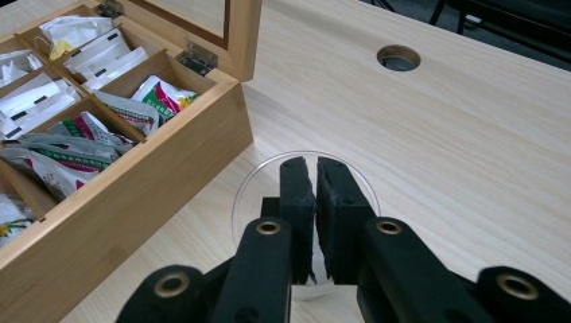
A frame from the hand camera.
[request] From pixel (428, 88), how far is pixel (366, 241)?
[A] 10.4 cm
[B] 29.3 cm
[C] 17.5 cm
[reply] [B]
[request] depth from camera for pixel (181, 179)
[A] 101.1 cm
[B] 22.5 cm
[C] 47.7 cm
[D] 10.6 cm
[reply] [B]
[request] Who's closer to the camera, pixel (428, 88) or pixel (255, 210)?
[A] pixel (255, 210)
[B] pixel (428, 88)
[reply] [A]
[request] Between pixel (366, 241) and pixel (127, 152), which is further from where the shot was taken?
[A] pixel (366, 241)
[B] pixel (127, 152)
[reply] [B]
[request] How far do you reckon pixel (255, 210) is from pixel (181, 179)?
[A] 2.1 cm
[B] 6.6 cm
[C] 3.7 cm
[reply] [B]
[request] Between pixel (267, 129) and pixel (74, 106), what's the distance?
[A] 3.4 cm
[B] 7.3 cm
[C] 15.7 cm
[D] 33.5 cm
[reply] [C]
[request] Tell me whether pixel (74, 106) is closer to the camera than pixel (267, 129).
[A] Yes
[B] No
[reply] [A]
